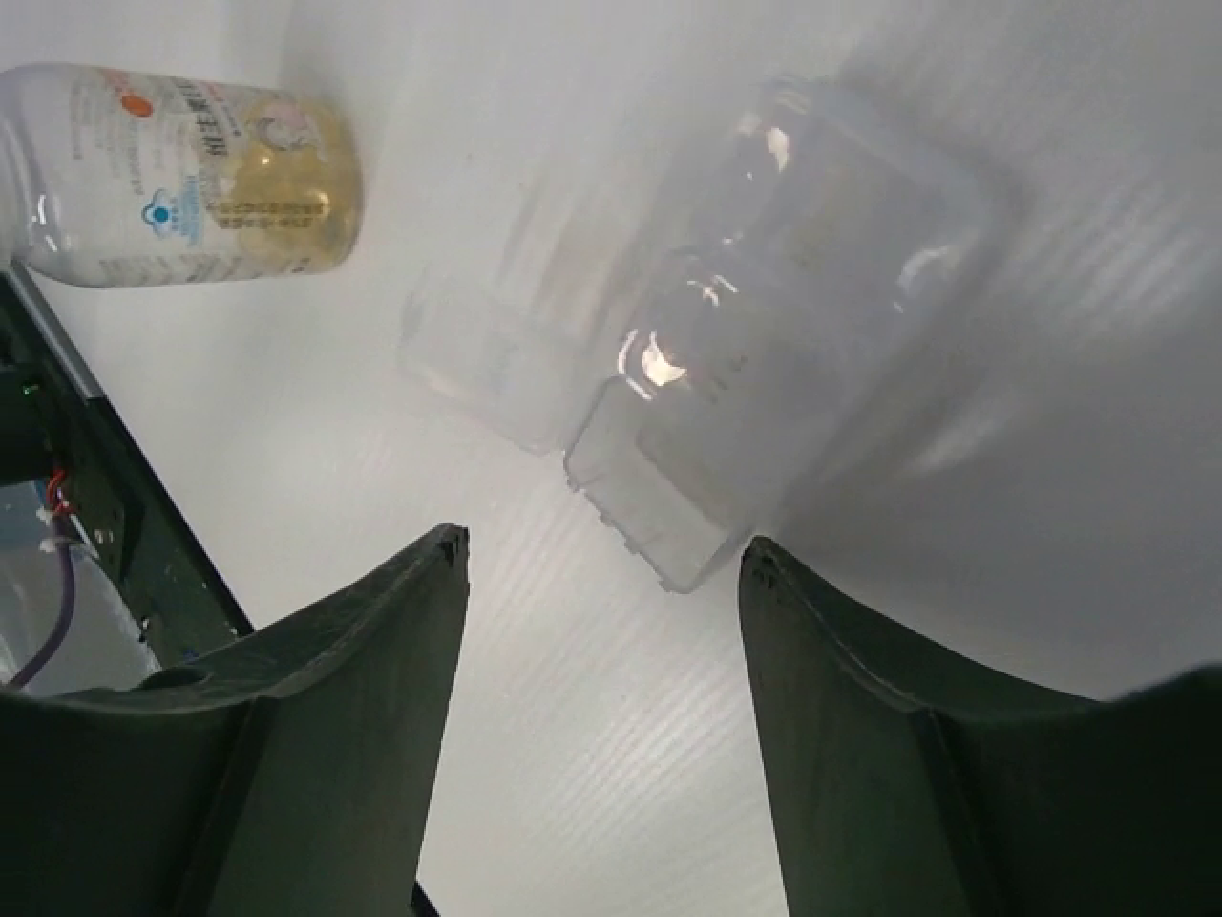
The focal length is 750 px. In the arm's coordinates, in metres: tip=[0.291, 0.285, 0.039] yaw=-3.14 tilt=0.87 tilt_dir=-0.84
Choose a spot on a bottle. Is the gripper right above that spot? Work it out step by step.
Bottle: pixel (142, 180)
Spot straight below the gripper: (667, 516)
Error right in the image ~ -0.106 m
Error up in the image ~ 0.072 m
Image right, in the arm's axes = (cos(yaw), sin(yaw)) = (cos(-3.14), sin(-3.14)) = (-1.000, -0.002)
Image up, in the arm's axes = (-sin(yaw), cos(yaw)) = (0.002, -1.000)
Move = error right * image right + error up * image up = -0.106 * (-1.000, -0.002) + 0.072 * (0.002, -1.000) = (0.106, -0.072) m
New position = tip + move = (0.291, 0.285) + (0.106, -0.072) = (0.397, 0.213) m
Distance to move = sqrt(0.106**2 + (-0.072)**2) = 0.128 m
Lined up (within 0.02 m)? 0.128 >= 0.02, so no
